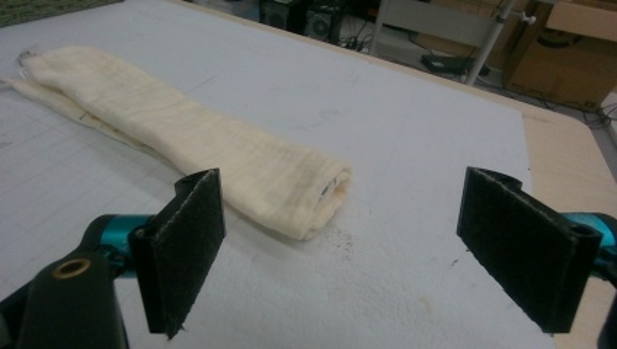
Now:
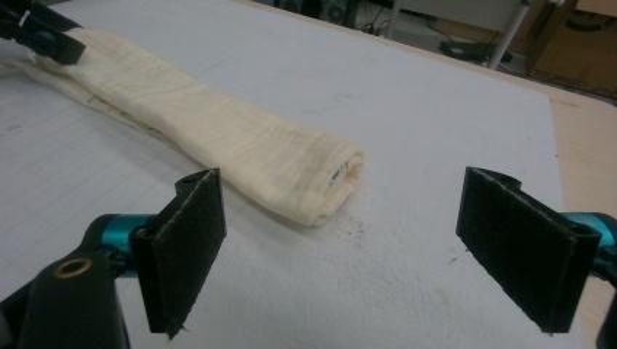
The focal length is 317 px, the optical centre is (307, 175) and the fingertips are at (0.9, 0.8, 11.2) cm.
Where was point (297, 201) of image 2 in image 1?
[288, 216]
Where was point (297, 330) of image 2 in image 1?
[290, 340]
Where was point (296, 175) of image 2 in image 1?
[287, 190]
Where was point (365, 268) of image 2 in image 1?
[354, 279]
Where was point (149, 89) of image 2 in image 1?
[142, 106]
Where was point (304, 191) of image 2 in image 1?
[295, 206]
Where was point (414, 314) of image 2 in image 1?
[399, 322]
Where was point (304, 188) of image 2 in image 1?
[295, 203]
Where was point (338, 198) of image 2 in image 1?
[327, 212]
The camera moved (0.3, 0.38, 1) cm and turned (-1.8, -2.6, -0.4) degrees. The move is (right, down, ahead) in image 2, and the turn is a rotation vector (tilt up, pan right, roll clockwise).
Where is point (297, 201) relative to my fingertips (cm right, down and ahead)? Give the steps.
Match in image 1: (288, 216)
Lens distortion: small
Without the rotation = (288, 216) rotated by (1.8, 2.6, 0.4) degrees = (302, 206)
Shift in x = 302 - 297 = 5 px, too small to triangulate
Depth ≈ 17.7 cm
Right of the camera = (x - centre x) · depth / focal length = (297 - 307) · 17.7 / 317 = -0.6 cm
Down from the camera = (y - centre y) · depth / focal length = (201 - 175) · 17.7 / 317 = 1.5 cm
Offset = (right, down, depth) - fingertips = (-0.6, 1.5, 17.7) - (0.9, 0.8, 11.2) = (-1.5, 0.7, 6.5) cm
If I closed now, would that point be between the fingertips? no
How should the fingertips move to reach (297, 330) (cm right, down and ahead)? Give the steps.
Match in image 1: (290, 340)
Lens distortion: small
Without the rotation = (290, 340) rotated by (1.8, 2.6, 0.4) degrees = (303, 327)
Shift in x = 303 - 297 = 6 px, too small to triangulate
Depth ≈ 15.2 cm
Right of the camera = (x - centre x) · depth / focal length = (297 - 307) · 15.2 / 317 = -0.5 cm
Down from the camera = (y - centre y) · depth / focal length = (330 - 175) · 15.2 / 317 = 7.4 cm
Offset = (right, down, depth) - fingertips = (-0.5, 7.4, 15.2) - (0.9, 0.8, 11.2) = (-1.4, 6.6, 4.0) cm
If I closed now, would that point be between the fingertips? no
